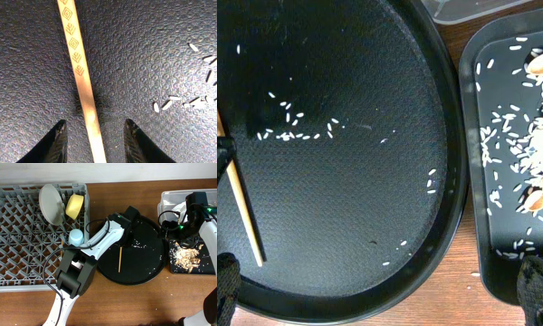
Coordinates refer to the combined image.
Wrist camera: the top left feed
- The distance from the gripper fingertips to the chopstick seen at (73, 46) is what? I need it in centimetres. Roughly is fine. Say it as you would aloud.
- five centimetres
